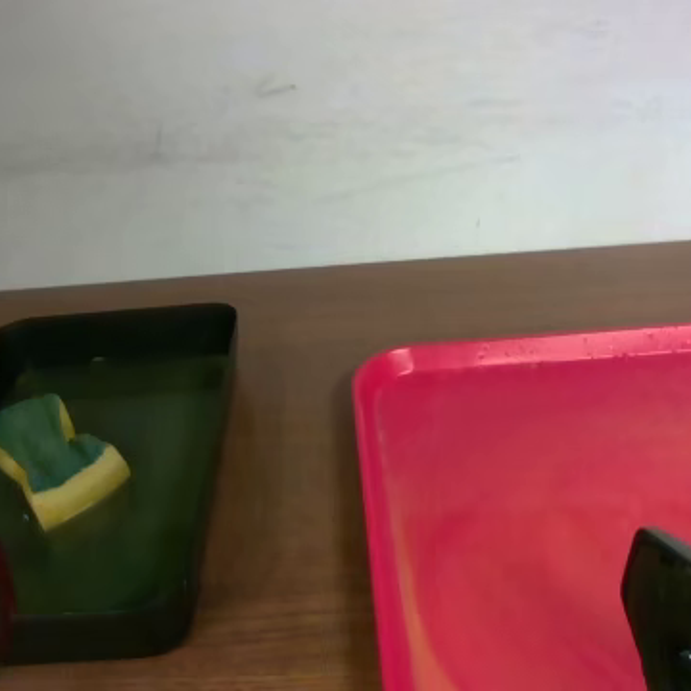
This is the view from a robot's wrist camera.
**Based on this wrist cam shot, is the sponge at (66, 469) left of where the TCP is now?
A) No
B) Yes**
B

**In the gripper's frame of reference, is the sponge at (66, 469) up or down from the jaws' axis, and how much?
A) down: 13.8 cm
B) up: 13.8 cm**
A

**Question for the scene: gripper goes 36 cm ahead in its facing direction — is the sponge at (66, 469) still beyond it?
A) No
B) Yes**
A

